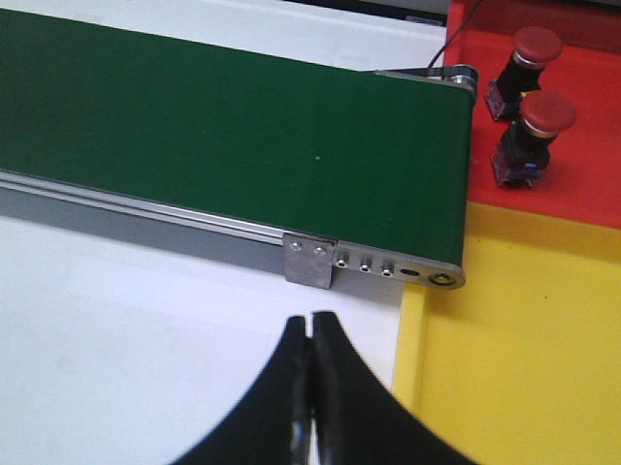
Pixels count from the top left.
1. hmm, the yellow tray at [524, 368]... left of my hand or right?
Right
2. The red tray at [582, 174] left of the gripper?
Nope
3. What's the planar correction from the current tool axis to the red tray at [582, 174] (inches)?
Right: 8.9 in, down: 1.4 in
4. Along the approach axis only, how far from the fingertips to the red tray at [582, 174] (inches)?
About 11.7 in
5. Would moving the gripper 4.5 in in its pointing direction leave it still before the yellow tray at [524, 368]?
Yep
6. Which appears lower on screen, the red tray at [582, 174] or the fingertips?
The fingertips
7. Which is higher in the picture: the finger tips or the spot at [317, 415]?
The finger tips
